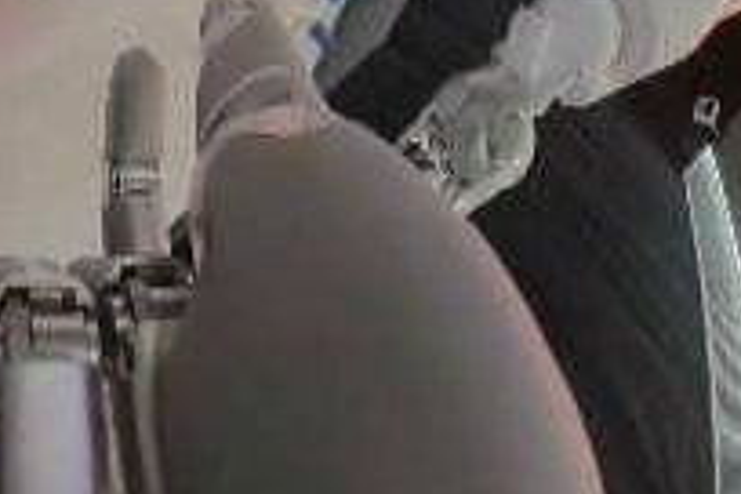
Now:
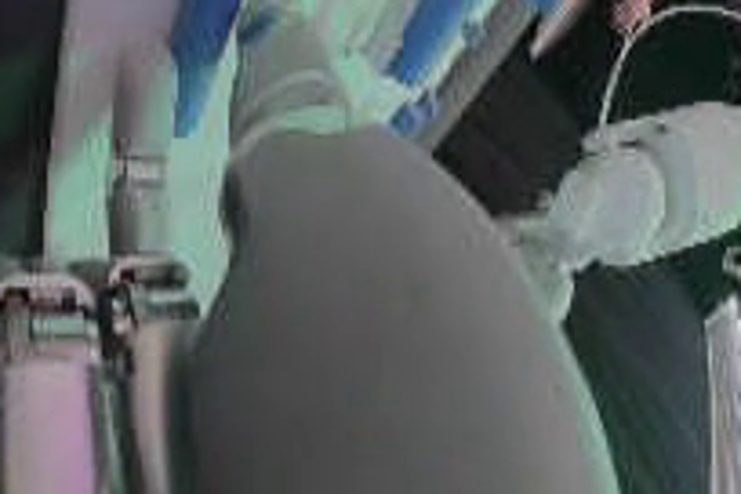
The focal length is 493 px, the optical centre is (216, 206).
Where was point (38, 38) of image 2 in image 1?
out of view
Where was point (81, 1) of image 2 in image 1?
out of view
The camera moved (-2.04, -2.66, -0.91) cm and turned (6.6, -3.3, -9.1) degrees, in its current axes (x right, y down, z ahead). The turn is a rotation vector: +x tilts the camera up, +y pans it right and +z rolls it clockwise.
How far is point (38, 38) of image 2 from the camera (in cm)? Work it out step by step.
In image 1: out of view, so can't triangulate
Depth ≈ 10.4 cm
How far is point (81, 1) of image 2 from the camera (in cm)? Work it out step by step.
In image 1: out of view, so can't triangulate
Depth ≈ 10.1 cm
